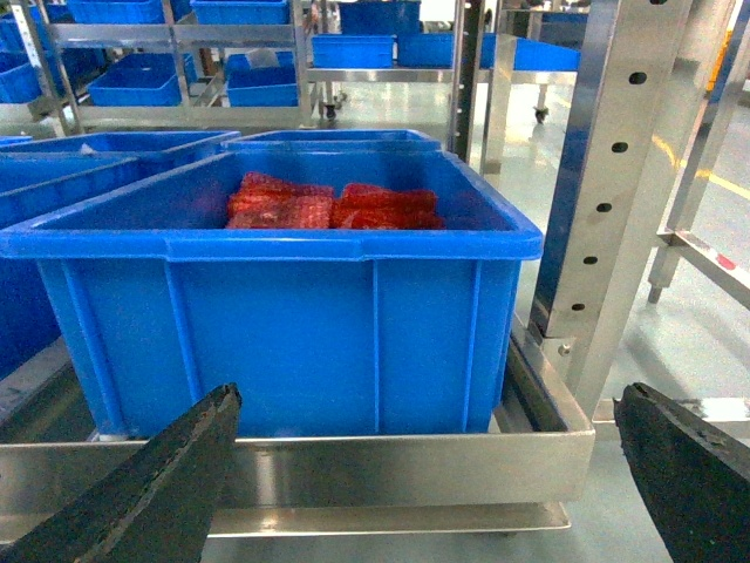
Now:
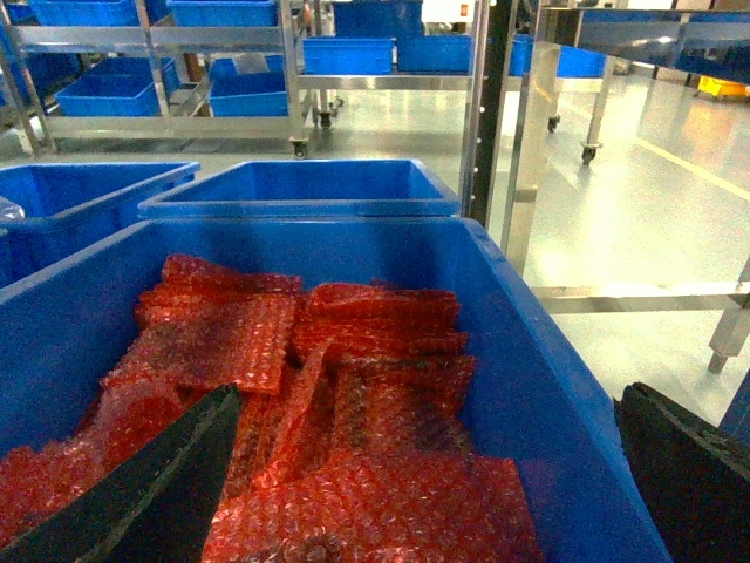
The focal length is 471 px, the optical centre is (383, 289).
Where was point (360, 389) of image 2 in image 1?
hidden
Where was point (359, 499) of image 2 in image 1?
hidden
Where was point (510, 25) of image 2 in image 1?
[480, 21]
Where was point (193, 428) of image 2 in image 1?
on the gripper
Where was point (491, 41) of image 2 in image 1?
[467, 34]
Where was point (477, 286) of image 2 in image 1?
[446, 182]
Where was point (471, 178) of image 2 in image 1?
[454, 139]
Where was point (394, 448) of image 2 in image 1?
hidden
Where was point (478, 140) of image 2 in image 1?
[458, 108]
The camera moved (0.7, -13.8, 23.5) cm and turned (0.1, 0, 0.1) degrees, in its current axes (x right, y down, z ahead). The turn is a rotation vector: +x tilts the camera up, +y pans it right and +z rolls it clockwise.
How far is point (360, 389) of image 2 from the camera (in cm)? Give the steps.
In image 1: hidden, so can't triangulate
Depth by eye ≈ 36.7 cm
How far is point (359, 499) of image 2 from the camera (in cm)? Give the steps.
In image 1: hidden, so can't triangulate
Depth by eye ≈ 22.5 cm
